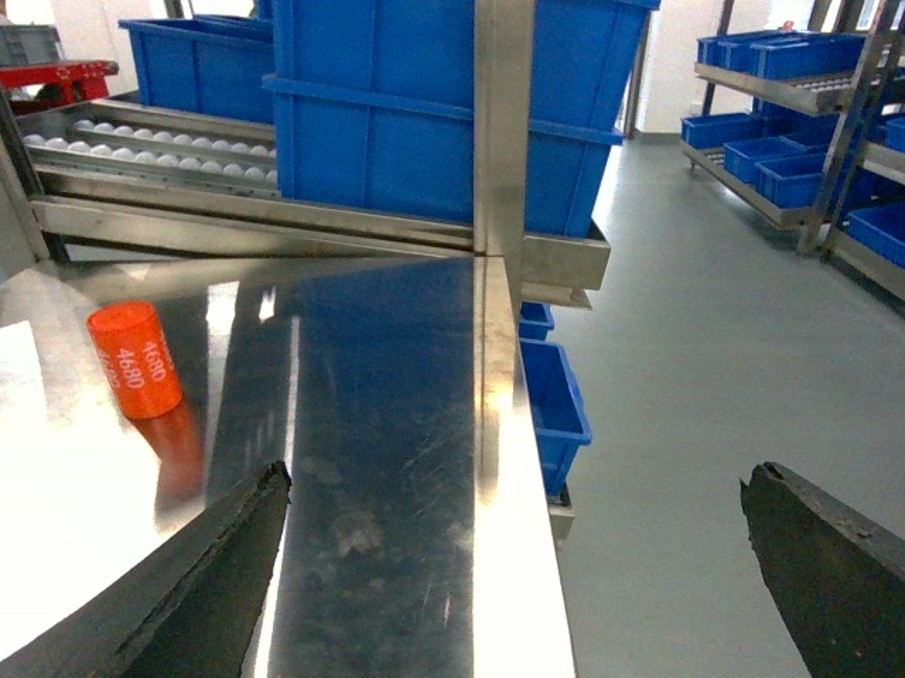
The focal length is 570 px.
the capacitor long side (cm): 9.6
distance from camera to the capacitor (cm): 42.3
